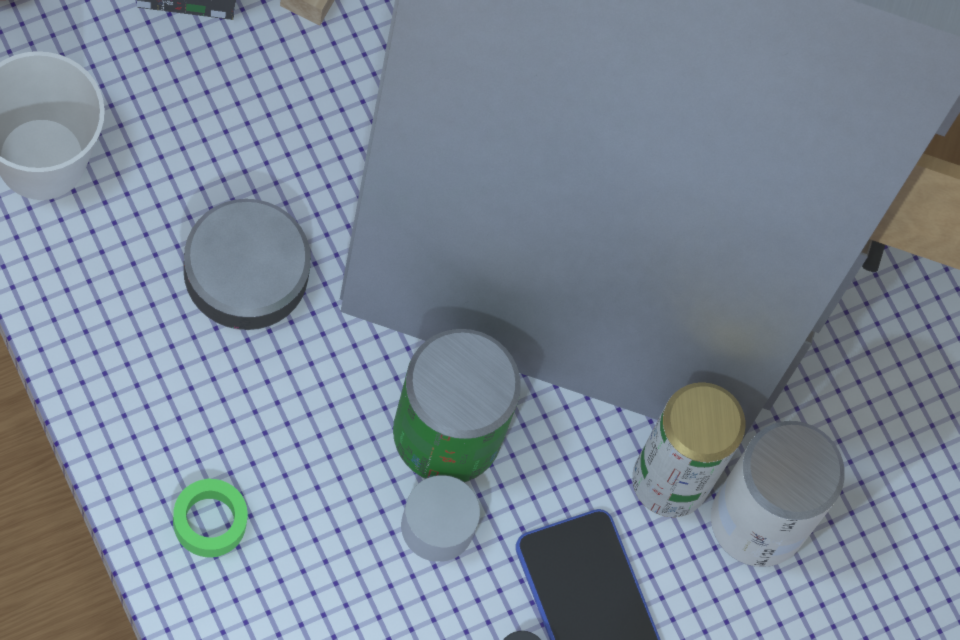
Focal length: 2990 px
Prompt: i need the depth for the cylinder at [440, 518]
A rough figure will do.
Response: 2.0 metres.

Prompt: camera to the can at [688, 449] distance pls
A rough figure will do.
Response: 1.9 metres.

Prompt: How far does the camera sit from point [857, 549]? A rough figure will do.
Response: 2.0 metres.

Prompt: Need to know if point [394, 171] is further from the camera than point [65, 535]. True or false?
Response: False.

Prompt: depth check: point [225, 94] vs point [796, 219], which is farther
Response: Point [225, 94].

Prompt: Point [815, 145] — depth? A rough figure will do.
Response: 1.6 metres.

